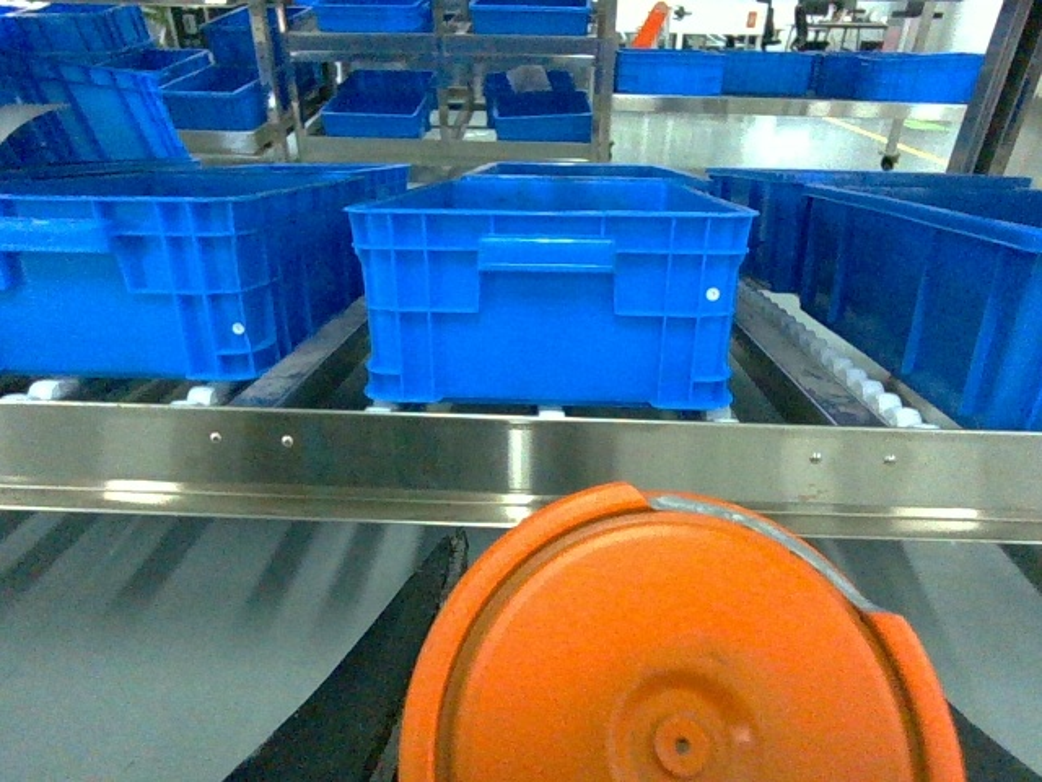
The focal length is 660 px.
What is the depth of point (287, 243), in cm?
64.8
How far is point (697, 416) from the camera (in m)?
0.59
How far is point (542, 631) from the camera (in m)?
0.07
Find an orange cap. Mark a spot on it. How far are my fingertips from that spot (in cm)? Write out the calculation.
Where the fingertips would meet: pixel (591, 554), depth ≈ 10.1 cm
Orange cap: pixel (639, 636), depth ≈ 6.6 cm
Ahead = object depth - fingertip depth = 6.6 - 10.1 = -3.5 cm
Right of the fingertips ≈ 0.2 cm
Down from the fingertips ≈ 0.0 cm
Straight-line distance = √(ahead² + right² + down²) = √((-3.5)² + 0.2² + 0.0²) = 3.5 cm
